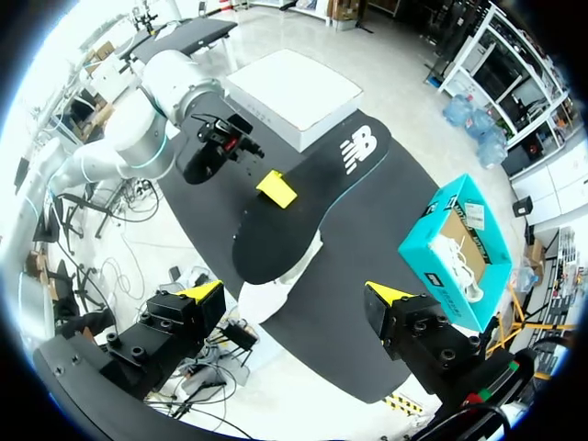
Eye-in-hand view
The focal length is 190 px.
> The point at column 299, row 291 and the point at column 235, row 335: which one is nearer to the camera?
The point at column 299, row 291.
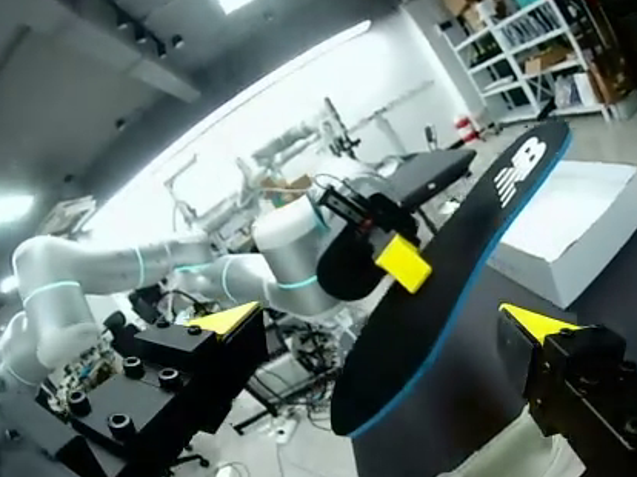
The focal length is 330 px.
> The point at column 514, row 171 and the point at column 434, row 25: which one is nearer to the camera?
The point at column 514, row 171.
